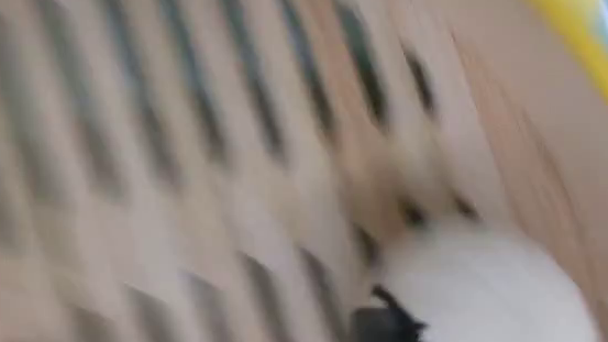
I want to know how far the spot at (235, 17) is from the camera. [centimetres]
23.6 cm
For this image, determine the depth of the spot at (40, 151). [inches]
8.5 in
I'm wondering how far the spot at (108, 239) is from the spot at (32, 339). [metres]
0.027 m
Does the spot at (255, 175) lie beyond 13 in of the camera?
No
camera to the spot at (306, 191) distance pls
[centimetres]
23.2 cm
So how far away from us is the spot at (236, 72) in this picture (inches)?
9.1 in
